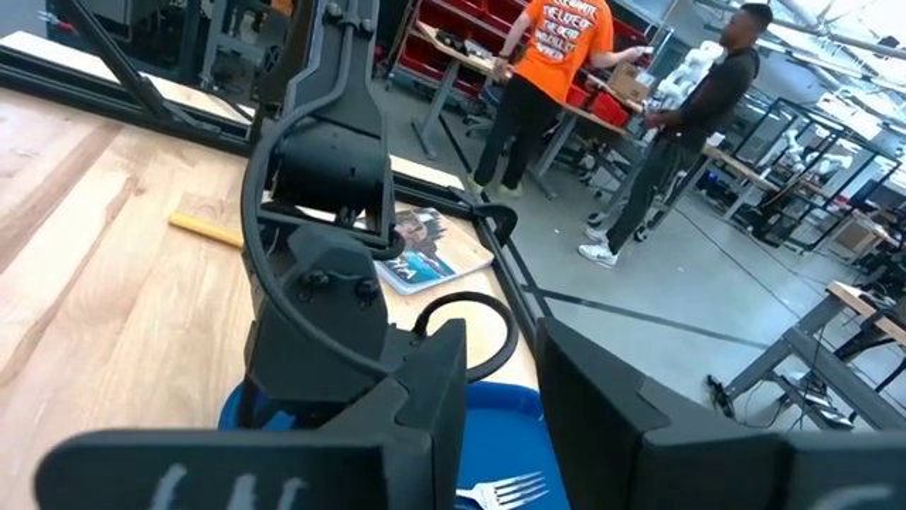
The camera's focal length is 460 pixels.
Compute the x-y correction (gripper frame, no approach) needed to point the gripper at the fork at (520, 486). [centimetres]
Move the gripper 5.0 cm to the right and 29.6 cm down.
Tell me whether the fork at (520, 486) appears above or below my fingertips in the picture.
In the picture, the fork at (520, 486) is below the fingertips.
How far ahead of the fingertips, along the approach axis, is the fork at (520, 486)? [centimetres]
Around 22.8 cm to go.
